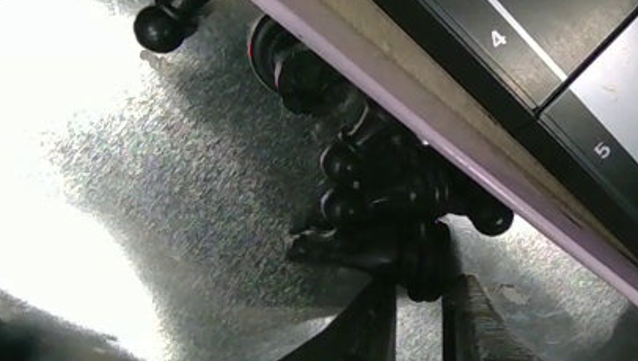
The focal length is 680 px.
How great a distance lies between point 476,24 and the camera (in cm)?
11.7

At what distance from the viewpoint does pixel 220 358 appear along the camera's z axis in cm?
15.5

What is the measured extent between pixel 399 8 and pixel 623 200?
62 mm

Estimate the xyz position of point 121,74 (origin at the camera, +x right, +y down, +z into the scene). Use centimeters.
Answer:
(-3.4, -1.9, 13.0)

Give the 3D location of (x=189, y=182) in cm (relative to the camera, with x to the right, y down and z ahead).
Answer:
(-2.4, 0.0, 13.9)

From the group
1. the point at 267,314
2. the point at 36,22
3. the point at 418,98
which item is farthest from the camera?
the point at 267,314

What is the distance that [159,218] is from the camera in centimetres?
14.1

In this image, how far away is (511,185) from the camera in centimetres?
9.5

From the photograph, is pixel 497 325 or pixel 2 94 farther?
pixel 2 94

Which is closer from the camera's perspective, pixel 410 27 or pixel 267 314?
pixel 410 27

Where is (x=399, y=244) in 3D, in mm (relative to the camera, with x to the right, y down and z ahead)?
(17, 13, 139)

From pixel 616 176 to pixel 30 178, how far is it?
0.11 meters

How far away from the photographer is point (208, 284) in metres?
0.15

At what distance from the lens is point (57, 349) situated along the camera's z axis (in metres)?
0.15

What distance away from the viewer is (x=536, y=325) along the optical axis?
0.16 metres

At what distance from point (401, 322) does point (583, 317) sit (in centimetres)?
4.7

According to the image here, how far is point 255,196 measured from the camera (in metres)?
0.14

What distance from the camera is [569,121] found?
125 mm

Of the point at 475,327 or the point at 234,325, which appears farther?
the point at 234,325

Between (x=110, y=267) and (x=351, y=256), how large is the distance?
47 millimetres

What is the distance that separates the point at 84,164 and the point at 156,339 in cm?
4.1

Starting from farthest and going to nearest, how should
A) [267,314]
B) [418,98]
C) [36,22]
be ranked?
[267,314]
[36,22]
[418,98]

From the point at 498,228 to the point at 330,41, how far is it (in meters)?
0.06
